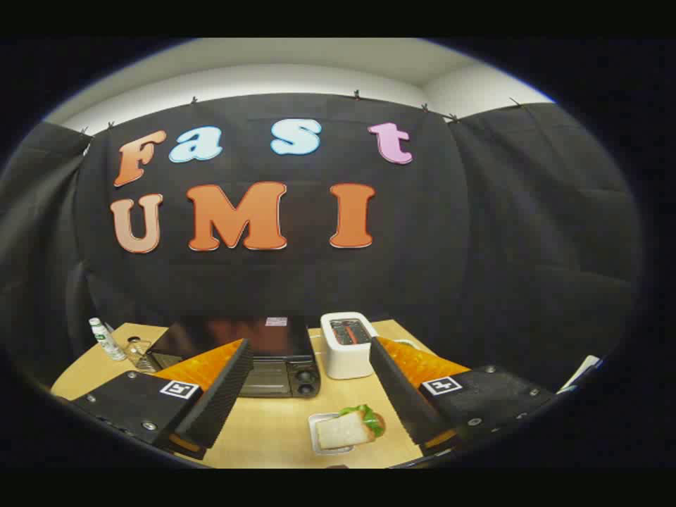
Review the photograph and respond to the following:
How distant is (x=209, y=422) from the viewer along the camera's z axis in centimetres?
5.7

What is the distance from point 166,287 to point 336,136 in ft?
3.04

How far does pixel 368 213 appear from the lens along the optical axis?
82.1 centimetres

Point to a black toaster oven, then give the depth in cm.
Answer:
(260,354), 38.6 cm

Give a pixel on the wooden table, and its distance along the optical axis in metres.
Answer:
(269, 429), 0.331 metres

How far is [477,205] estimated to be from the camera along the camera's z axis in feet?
2.98

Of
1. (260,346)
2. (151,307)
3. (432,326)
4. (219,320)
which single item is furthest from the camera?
(432,326)

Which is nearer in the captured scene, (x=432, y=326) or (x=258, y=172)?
(x=258, y=172)

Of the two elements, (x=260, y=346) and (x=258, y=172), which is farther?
(x=258, y=172)

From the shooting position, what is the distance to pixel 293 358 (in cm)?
38.9

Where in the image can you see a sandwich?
(350, 426)

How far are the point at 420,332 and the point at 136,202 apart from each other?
4.446 ft

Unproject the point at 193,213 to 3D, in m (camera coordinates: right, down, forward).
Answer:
(-0.501, -0.171, 0.684)

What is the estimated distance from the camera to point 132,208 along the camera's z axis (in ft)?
2.03

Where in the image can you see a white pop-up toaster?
(348, 343)

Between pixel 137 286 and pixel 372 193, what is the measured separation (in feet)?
3.35

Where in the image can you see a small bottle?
(105, 339)

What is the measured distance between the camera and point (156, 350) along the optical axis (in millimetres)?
321

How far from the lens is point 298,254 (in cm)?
78.1

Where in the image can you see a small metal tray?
[318, 433]

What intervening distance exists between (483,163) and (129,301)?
5.669ft

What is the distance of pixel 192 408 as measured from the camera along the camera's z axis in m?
0.06

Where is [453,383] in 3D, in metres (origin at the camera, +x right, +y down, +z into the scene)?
(0.051, 0.061, 0.074)
